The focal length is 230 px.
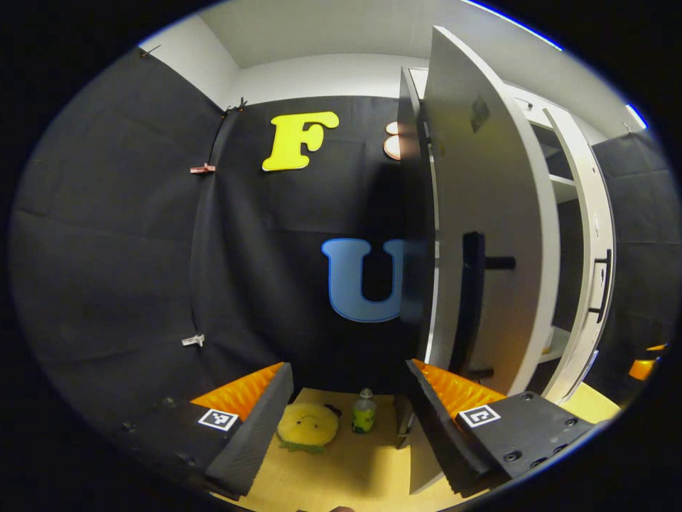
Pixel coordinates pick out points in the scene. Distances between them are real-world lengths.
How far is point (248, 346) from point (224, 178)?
718 mm

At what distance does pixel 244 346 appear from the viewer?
0.705 meters

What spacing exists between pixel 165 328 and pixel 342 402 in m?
0.641

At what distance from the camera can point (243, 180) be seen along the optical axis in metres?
0.749

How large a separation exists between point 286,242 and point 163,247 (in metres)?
0.420

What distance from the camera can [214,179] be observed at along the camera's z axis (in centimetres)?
73.8

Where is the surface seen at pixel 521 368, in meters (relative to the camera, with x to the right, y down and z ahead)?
(0.143, 0.100, 0.114)

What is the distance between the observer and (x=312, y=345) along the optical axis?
2.277ft

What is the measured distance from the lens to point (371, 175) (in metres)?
0.710

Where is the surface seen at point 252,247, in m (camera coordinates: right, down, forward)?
(-0.301, -0.035, 0.731)

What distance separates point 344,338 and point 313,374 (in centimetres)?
19.9

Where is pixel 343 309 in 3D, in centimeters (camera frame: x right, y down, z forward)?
(0.7, 18.8, 68.2)

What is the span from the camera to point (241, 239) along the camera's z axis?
729mm

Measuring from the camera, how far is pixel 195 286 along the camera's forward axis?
26.80 inches

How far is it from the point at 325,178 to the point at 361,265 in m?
0.358

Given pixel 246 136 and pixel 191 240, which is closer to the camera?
pixel 191 240

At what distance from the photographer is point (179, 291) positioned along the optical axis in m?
0.606

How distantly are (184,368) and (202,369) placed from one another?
0.096 m

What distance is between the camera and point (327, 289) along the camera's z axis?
0.701 meters
